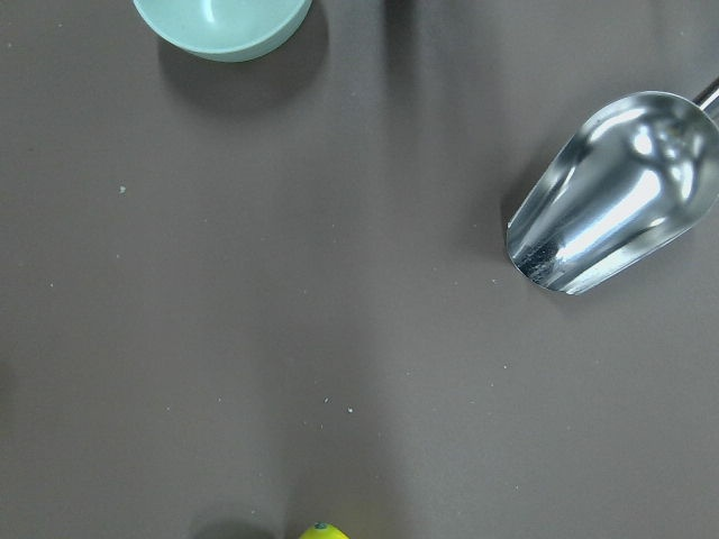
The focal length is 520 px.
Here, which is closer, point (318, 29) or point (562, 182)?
point (562, 182)

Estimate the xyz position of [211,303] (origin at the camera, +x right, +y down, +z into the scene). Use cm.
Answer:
(-11.6, 2.8, 40.4)

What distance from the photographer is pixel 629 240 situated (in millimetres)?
355

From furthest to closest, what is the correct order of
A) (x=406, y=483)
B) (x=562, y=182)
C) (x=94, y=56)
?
(x=94, y=56) → (x=406, y=483) → (x=562, y=182)

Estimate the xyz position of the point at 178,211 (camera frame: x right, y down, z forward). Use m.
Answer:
(-0.144, -0.044, 0.409)

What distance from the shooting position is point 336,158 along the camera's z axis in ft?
1.312

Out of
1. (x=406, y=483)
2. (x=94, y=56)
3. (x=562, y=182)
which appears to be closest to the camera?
(x=562, y=182)

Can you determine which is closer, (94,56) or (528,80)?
(528,80)

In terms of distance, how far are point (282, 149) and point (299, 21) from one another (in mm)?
92

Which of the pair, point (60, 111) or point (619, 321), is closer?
point (619, 321)

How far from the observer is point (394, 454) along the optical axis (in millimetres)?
388

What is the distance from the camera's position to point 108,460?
40.6 cm

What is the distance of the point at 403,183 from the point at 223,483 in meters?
0.268

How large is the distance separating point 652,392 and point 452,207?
196mm

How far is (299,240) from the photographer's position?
0.400 m

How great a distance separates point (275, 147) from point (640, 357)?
0.313m

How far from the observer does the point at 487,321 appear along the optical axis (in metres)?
0.385

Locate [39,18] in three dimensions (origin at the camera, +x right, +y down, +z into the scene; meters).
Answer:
(-0.265, -0.206, 0.426)

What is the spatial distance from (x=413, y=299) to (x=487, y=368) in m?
0.074

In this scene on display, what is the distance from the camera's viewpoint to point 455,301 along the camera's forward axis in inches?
15.27

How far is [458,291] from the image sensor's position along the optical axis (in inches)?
15.28

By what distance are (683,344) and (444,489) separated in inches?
7.97

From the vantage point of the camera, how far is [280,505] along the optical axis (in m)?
0.394
